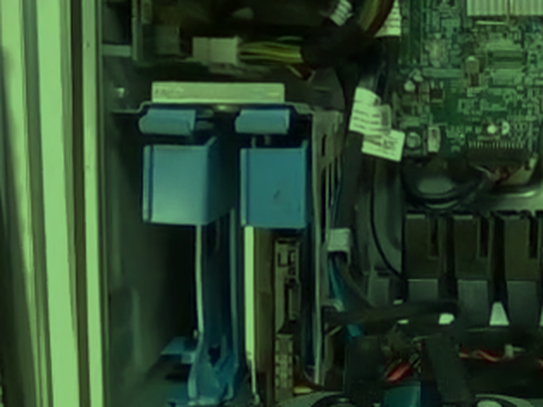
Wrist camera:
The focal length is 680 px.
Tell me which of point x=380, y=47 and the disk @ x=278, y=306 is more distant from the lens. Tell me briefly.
Point x=380, y=47 is farther.

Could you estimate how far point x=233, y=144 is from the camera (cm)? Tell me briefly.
Around 25 cm.

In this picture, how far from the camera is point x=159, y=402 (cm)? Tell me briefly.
Its depth is about 27 cm.

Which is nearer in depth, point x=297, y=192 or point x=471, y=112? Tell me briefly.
That's point x=297, y=192.

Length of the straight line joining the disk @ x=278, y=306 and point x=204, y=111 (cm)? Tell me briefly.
approx 7 cm

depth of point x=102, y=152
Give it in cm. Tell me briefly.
Close to 23 cm.

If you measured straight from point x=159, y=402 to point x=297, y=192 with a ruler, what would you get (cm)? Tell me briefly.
Estimated: 10 cm.

